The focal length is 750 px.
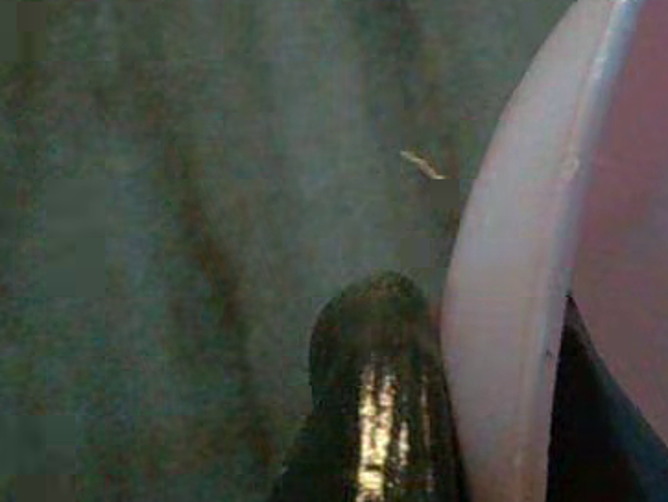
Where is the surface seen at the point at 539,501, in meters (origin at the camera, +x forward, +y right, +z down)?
(0.059, 0.017, 0.020)

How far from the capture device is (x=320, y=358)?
0.081 meters

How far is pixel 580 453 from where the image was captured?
0.061 metres

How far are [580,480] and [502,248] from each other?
0.071 feet

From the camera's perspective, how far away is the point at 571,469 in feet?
0.199

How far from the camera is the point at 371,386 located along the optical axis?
6.8cm

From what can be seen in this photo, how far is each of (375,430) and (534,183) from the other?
0.084ft

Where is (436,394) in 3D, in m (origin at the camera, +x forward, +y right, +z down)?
(0.069, 0.010, 0.013)

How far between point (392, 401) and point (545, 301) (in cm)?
1.7

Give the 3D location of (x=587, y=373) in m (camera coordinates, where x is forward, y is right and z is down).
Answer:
(0.065, 0.023, 0.011)

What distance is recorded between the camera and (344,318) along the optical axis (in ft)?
0.261

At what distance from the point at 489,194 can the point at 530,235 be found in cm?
1.3

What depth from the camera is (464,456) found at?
0.219 ft

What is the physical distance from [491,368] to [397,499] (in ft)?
0.047

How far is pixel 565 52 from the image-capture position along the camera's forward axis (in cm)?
6.8

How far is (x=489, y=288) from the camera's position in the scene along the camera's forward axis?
0.069m

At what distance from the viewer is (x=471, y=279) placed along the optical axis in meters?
0.075
